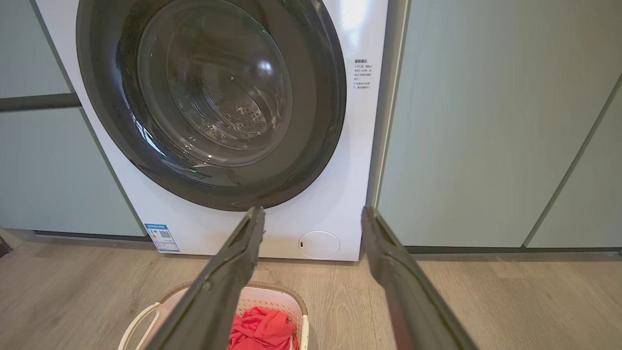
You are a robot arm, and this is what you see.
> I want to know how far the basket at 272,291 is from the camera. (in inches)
19 in
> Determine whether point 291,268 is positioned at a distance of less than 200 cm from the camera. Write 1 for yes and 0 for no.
1
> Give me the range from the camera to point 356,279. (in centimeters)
66 cm
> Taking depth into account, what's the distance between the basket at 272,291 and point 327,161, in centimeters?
28 cm
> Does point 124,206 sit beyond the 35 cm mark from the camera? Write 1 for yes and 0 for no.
1
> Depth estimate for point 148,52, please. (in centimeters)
42 cm
